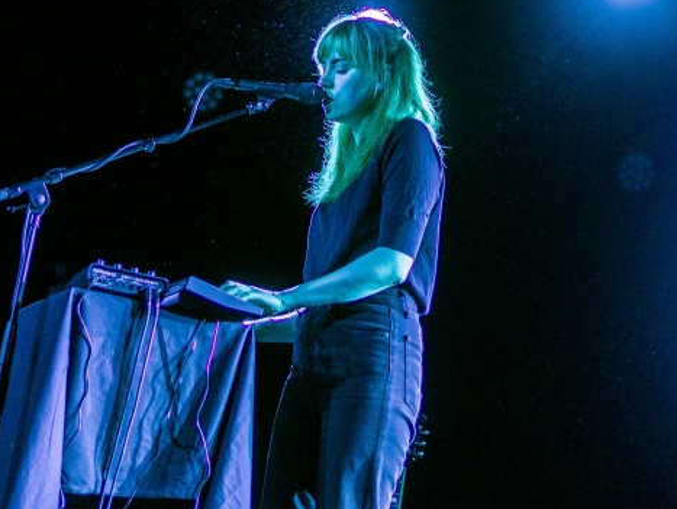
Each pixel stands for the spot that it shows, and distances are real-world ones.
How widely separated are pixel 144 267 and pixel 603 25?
395 cm

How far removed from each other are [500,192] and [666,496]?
8.75 ft

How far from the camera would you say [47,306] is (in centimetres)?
238

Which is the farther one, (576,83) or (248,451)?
(576,83)

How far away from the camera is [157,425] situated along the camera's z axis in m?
2.37

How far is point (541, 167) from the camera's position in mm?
7666

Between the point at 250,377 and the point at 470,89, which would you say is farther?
the point at 470,89

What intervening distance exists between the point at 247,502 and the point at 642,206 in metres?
6.02

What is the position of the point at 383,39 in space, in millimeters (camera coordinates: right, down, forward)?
(136, -650, 2761)

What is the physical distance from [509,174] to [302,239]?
1852mm

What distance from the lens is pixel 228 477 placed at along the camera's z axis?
238cm

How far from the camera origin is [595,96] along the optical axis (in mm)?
7469

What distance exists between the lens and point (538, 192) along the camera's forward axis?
7697 mm

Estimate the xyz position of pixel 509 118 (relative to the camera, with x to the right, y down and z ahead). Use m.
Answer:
(1.41, -1.12, 7.50)

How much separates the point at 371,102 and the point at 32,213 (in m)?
1.10

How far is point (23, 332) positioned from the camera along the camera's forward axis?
2.50 metres

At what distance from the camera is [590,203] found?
7.70 m

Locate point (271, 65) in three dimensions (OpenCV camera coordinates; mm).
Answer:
(-491, -1387, 6742)

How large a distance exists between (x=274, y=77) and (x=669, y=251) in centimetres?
356

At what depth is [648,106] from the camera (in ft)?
24.8
